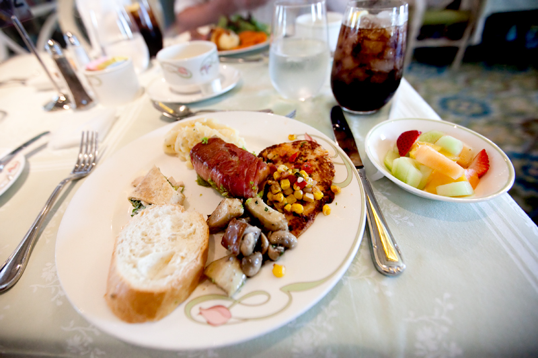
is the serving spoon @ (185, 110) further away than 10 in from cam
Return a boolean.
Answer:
True
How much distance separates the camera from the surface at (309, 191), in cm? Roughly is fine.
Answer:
27 cm.
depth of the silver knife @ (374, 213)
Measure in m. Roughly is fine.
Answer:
0.26 m.
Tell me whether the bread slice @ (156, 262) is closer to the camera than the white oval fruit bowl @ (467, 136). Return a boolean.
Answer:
True
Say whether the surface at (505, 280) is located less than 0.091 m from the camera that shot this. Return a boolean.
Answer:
False
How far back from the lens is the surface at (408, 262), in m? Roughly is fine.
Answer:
0.24 m.
